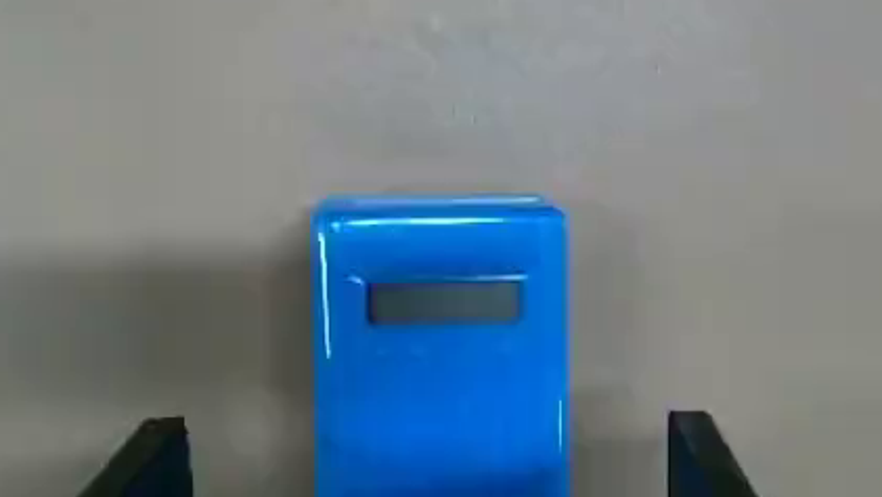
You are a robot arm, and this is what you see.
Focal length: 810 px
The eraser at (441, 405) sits 0.4 centimetres from the gripper's fingertips.
